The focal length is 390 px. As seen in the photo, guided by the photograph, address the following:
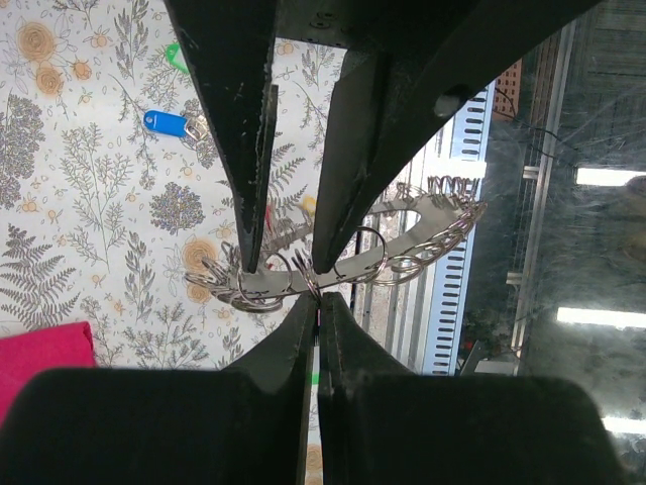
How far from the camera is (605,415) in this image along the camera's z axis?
19.15 inches

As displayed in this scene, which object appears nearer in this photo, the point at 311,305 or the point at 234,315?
the point at 311,305

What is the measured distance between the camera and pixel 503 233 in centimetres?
45.1

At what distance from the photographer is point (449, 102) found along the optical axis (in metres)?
0.089

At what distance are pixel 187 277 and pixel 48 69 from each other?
0.902 ft

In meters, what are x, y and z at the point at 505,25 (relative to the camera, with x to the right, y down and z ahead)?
(0.032, -0.039, 0.069)

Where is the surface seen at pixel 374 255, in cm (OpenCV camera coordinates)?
(2.0, 0.3, 15.7)

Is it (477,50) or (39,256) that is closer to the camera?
(477,50)

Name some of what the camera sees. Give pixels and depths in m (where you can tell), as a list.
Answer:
- green tag [177,56]
- blue plastic tag [167,123]: 0.424 m
- large keyring [399,225]

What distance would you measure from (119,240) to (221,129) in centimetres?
42.4

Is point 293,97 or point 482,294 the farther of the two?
point 482,294

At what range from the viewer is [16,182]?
1.453 ft

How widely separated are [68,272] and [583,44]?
0.637 m

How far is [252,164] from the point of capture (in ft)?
0.325

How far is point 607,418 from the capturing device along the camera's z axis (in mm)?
484

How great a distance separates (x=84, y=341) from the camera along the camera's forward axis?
0.460 meters

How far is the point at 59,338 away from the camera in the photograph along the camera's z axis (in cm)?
45.6

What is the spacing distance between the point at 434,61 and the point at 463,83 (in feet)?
0.033
